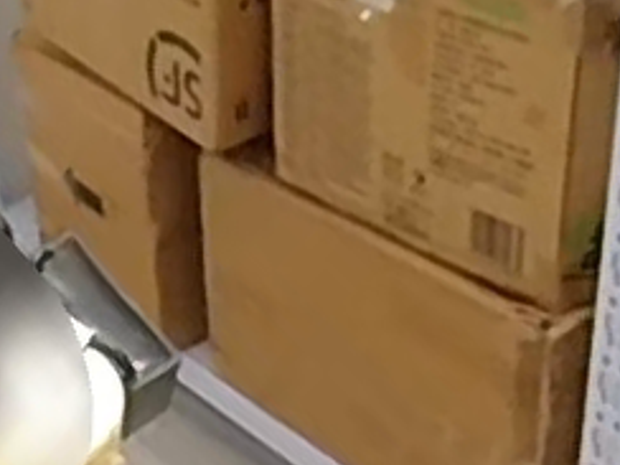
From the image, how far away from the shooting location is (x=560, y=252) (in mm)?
1220

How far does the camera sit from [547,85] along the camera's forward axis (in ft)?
3.776

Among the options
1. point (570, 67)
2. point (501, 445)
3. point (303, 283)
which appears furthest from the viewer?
point (303, 283)

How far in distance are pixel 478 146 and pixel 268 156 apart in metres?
0.291

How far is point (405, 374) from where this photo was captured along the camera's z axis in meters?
1.368

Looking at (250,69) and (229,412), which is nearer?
(250,69)

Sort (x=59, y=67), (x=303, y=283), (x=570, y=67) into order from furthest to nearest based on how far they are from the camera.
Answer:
1. (x=59, y=67)
2. (x=303, y=283)
3. (x=570, y=67)

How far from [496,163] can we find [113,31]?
0.507 metres

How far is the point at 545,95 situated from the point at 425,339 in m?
0.286

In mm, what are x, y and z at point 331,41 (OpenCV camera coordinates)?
(20, -178, 1333)

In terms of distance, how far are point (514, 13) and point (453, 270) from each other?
0.264 meters

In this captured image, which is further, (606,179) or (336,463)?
(336,463)

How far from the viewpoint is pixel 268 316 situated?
152.3cm

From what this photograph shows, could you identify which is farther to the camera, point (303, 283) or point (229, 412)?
point (229, 412)

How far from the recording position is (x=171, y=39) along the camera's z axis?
1.440m

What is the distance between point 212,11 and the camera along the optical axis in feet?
4.538

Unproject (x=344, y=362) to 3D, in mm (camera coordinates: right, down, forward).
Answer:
(34, 131, 1439)

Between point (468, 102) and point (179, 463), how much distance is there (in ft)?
2.280

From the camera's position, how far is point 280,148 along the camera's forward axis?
1437mm

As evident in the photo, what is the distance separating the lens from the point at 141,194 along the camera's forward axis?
63.75 inches

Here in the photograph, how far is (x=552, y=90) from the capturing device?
1.149 meters

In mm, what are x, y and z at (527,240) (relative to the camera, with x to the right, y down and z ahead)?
(185, 7, 1235)

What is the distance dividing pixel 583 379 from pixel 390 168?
10.14 inches
